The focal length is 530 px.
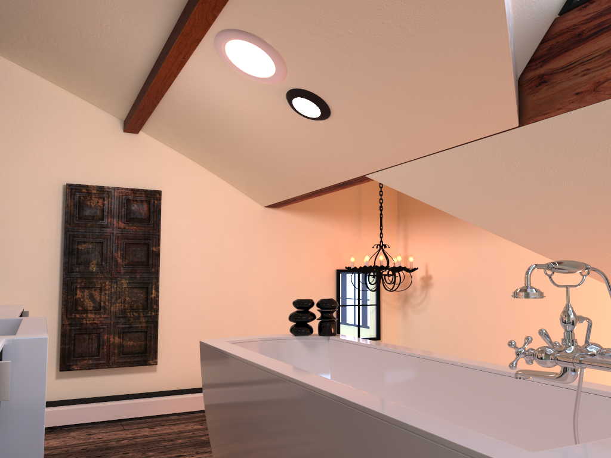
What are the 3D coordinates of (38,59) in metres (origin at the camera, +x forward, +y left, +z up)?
(3.41, 1.72, 1.23)

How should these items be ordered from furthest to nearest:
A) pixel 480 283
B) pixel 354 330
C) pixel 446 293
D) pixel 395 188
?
1. pixel 354 330
2. pixel 446 293
3. pixel 480 283
4. pixel 395 188

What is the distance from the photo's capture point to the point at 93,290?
3667mm

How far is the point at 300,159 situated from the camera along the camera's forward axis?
3203mm

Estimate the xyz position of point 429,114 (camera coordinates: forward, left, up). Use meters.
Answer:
(2.22, -0.52, 0.57)

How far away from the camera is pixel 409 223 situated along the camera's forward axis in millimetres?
4782

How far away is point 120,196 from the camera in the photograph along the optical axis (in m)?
3.78

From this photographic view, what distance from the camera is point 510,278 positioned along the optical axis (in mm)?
3729

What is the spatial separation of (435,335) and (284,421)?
2920mm

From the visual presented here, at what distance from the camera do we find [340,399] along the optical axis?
4.66 feet

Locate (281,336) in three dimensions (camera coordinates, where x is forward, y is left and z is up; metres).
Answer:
(2.89, 0.13, -0.47)

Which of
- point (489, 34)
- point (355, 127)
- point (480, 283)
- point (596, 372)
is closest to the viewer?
point (489, 34)

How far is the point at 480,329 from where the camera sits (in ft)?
13.0

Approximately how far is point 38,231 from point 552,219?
3159 millimetres

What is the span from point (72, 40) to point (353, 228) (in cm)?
265

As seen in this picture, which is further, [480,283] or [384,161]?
[480,283]

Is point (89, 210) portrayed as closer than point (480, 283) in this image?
Yes

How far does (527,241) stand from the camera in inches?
93.4

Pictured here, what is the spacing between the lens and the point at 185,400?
3.75 m

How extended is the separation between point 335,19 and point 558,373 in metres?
1.45

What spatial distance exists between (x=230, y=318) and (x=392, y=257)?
5.39 ft

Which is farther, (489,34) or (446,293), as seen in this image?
(446,293)

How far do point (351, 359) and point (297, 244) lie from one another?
189cm
